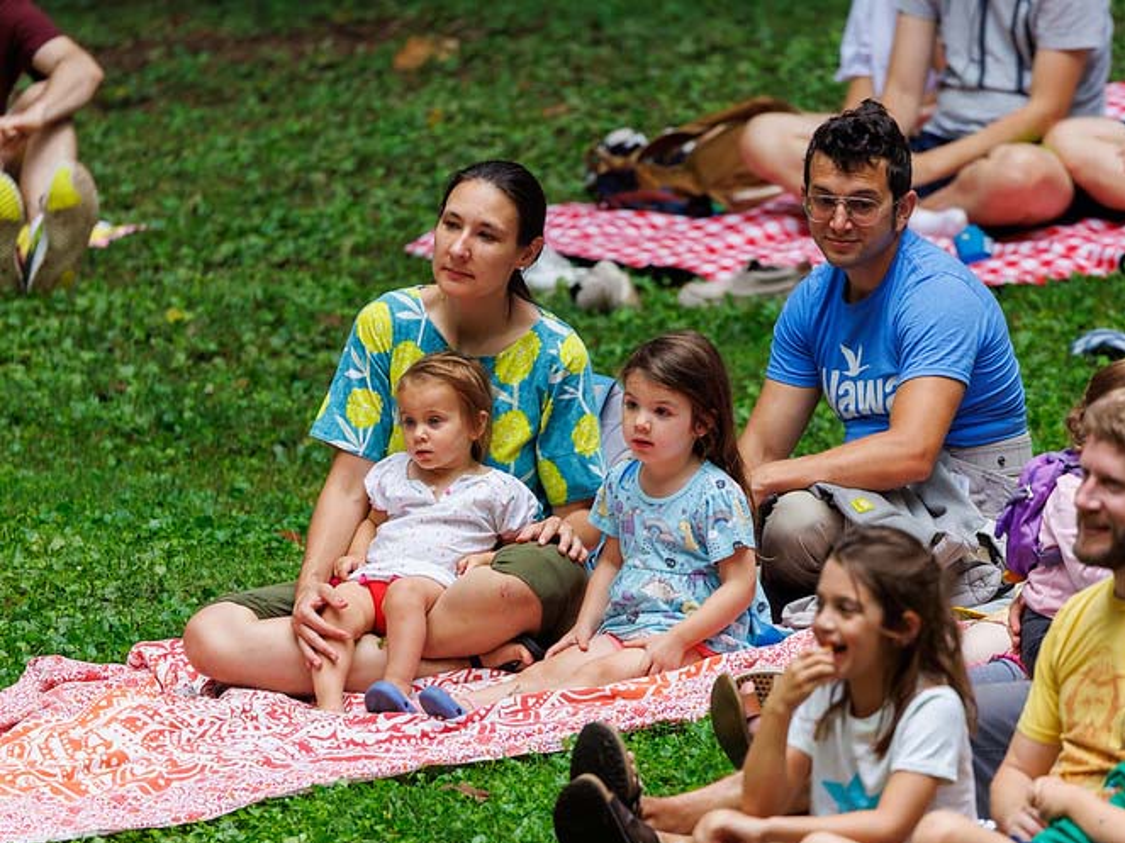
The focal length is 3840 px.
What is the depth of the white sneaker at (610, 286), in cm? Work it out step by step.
Opposite edges: (573, 293), (638, 293)
Real span parallel to the image plane ≈ 29.3 cm
Span in the image = 638 - 573 = 65 px
Distance = focal length * real span / span in the image = 3840 * 29.3 / 65 = 1731.0 cm
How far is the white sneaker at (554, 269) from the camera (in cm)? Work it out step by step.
Opposite edges: (536, 259), (576, 284)
Real span parallel to the image plane ≈ 21.8 cm
Span in the image = sqrt((576 - 536)^2 + (284 - 259)^2) = 47 px
Distance = focal length * real span / span in the image = 3840 * 21.8 / 47 = 1781.1 cm
